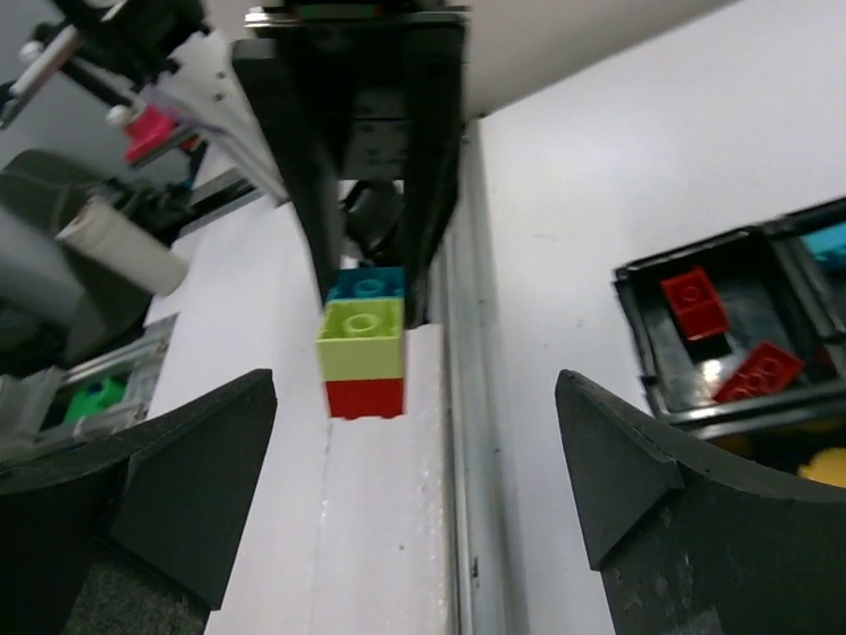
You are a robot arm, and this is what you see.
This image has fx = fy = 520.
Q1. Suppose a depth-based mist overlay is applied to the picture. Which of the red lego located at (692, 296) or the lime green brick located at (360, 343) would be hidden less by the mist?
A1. the lime green brick

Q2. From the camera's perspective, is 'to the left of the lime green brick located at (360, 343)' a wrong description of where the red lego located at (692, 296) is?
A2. yes

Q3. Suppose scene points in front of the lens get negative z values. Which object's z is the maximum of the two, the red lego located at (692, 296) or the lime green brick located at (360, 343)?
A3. the lime green brick

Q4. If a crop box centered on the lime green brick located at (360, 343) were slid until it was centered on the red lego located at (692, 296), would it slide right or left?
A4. right

